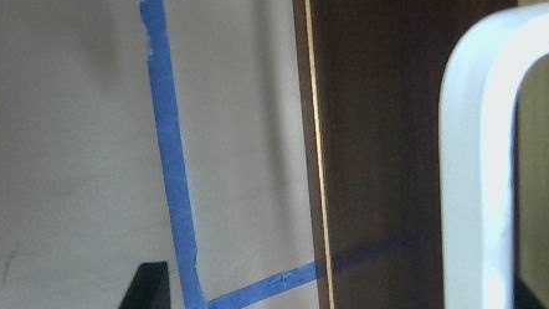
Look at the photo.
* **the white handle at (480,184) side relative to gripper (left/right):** right
